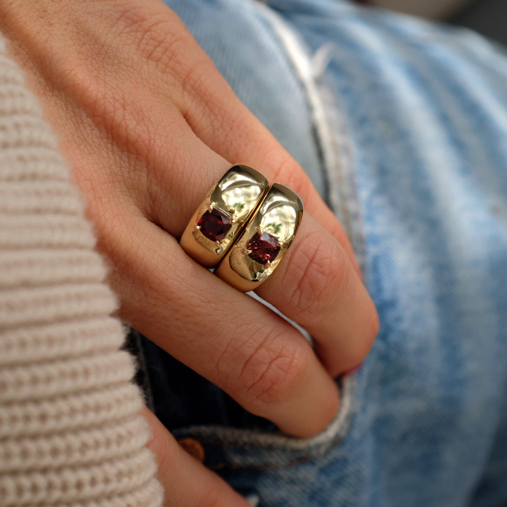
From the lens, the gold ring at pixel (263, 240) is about 121 mm away.
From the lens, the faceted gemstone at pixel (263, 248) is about 121 mm away.
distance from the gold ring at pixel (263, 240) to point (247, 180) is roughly 11 mm
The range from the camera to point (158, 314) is 126 mm.
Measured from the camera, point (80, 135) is 130 mm away.
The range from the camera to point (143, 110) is 130 mm.
